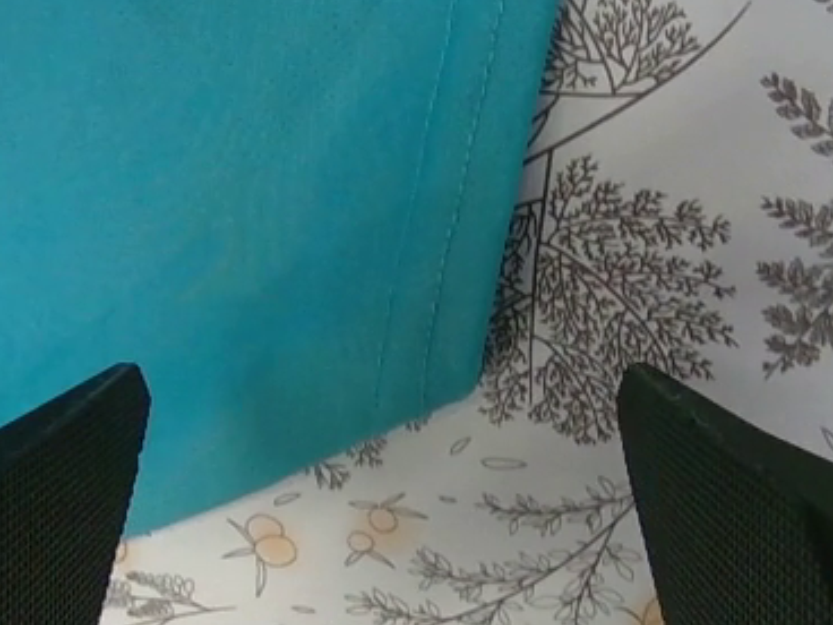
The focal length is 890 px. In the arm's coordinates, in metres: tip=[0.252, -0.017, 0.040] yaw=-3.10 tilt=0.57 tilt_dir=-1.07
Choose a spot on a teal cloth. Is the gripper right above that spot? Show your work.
Teal cloth: at (98, 41)
Spot straight below the gripper: (417, 322)
Error right in the image ≈ -0.064 m
Error up in the image ≈ 0.052 m
Image right, in the arm's axes = (cos(yaw), sin(yaw)) = (cos(-3.10), sin(-3.10)) = (-0.999, -0.042)
Image up, in the arm's axes = (-sin(yaw), cos(yaw)) = (0.042, -0.999)
Move = error right × image right + error up × image up = -0.064 × (-0.999, -0.042) + 0.052 × (0.042, -0.999) = (0.066, -0.049) m
New position = tip + move = (0.252, -0.017) + (0.066, -0.049) = (0.318, -0.066) m
Distance to move = √(0.066² + (-0.049)²) = 0.082 m
Lined up (within 0.02 m)? 0.082 ≥ 0.02, so no
